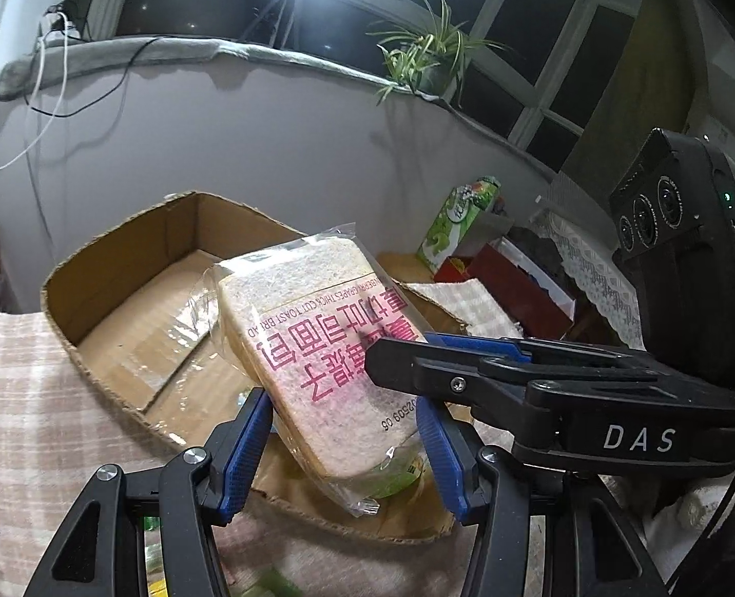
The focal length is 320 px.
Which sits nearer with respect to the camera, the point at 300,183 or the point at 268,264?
the point at 268,264

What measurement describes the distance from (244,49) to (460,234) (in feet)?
2.197

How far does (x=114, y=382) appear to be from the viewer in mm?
144

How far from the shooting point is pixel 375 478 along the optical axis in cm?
11.0

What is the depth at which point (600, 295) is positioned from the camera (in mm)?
903

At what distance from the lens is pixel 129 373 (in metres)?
0.153

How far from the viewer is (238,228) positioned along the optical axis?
0.241 meters

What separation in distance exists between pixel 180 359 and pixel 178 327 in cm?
2.8

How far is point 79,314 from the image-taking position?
0.144 meters

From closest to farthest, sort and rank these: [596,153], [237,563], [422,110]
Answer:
[237,563] → [422,110] → [596,153]

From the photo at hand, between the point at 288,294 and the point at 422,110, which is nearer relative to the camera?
the point at 288,294

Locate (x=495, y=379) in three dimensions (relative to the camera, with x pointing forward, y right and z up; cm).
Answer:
(8.4, 3.7, -2.3)

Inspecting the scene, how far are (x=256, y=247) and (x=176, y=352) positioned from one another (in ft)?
0.356

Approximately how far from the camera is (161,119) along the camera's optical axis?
38.1cm

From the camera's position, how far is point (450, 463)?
2.93 inches

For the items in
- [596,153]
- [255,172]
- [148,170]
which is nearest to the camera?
[148,170]

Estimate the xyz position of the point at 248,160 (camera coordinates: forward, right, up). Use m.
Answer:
(0.519, -0.218, 0.260)

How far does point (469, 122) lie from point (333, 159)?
0.360 metres

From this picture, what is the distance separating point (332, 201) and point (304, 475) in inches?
24.07

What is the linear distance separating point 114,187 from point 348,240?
0.535m

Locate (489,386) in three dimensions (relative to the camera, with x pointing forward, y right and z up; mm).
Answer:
(82, 35, -24)

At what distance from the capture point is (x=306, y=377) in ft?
0.371

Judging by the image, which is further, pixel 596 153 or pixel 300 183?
pixel 596 153
